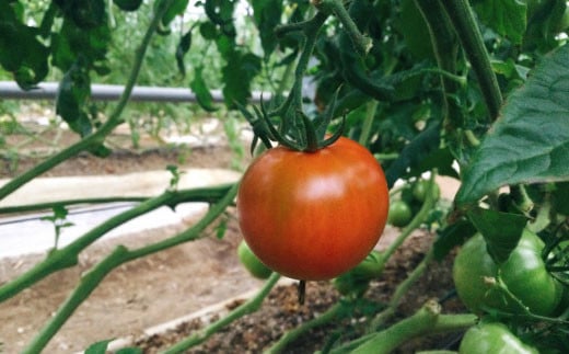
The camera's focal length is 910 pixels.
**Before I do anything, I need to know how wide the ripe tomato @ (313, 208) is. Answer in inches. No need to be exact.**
3 inches

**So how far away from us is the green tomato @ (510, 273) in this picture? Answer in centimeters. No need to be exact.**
52 centimeters

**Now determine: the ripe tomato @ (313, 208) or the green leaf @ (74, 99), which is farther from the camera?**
The green leaf

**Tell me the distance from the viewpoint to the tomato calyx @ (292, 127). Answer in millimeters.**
464 millimeters

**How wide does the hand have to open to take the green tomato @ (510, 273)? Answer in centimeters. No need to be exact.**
6 centimeters

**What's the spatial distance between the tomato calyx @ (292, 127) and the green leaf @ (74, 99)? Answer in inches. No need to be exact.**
13 inches

